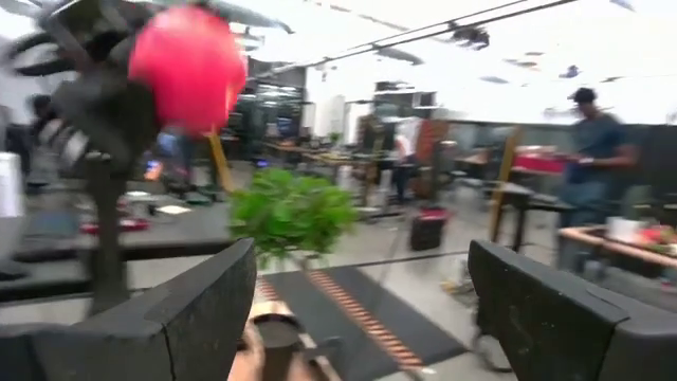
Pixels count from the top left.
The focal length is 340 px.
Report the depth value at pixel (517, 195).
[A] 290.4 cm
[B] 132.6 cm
[A]
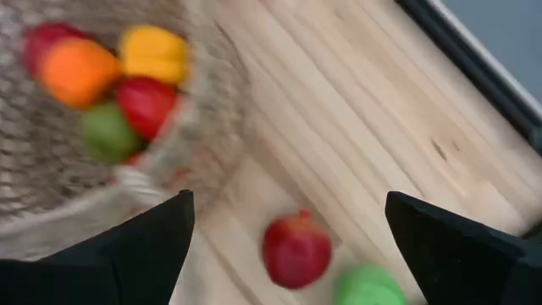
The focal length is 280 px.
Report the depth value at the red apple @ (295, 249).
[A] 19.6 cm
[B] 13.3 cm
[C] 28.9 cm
[C]
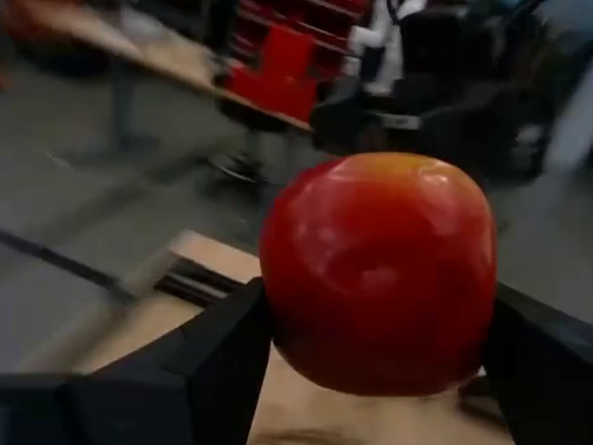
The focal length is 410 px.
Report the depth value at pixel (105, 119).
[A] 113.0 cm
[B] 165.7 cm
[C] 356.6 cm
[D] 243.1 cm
[C]
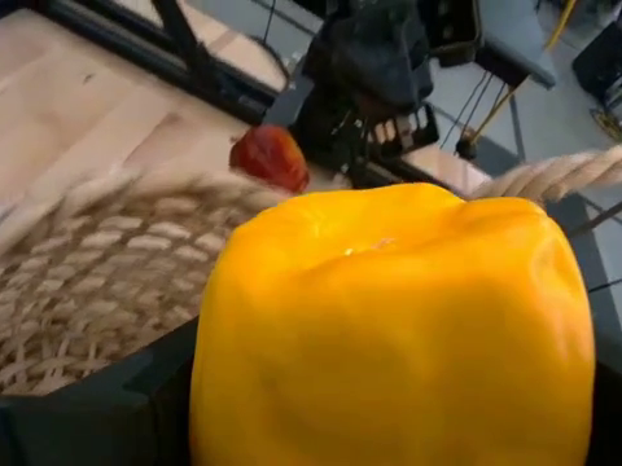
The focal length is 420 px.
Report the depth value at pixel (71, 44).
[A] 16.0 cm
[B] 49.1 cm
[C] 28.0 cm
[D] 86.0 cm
[B]
